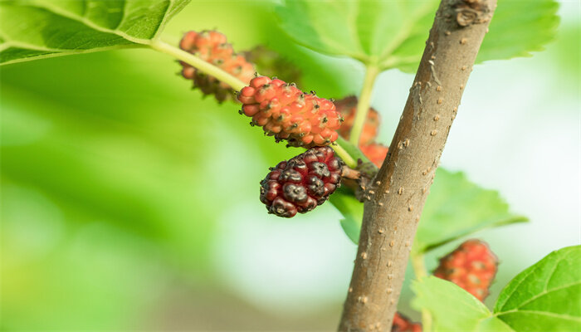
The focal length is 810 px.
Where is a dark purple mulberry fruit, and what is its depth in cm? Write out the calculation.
Pixel: (301, 182)
Endpoints: (266, 204), (340, 159)
Size in pixels = √((340 − 266)² + (204 − 159)²) = 87 px
Actual size ≈ 2.0 cm
Distance from the camera = focal length × actual size / size in pixels = 810 × 2.0 / 87 = 18.6 cm
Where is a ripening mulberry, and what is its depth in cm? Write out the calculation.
Pixel: (290, 113)
Endpoints: (240, 91), (338, 135)
Size in pixels = √((338 − 240)² + (135 − 91)²) = 107 px
Actual size ≈ 2.4 cm
Distance from the camera = focal length × actual size / size in pixels = 810 × 2.4 / 107 = 18.2 cm
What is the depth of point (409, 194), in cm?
18.2
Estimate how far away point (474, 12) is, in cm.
16.7
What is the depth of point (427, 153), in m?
0.177
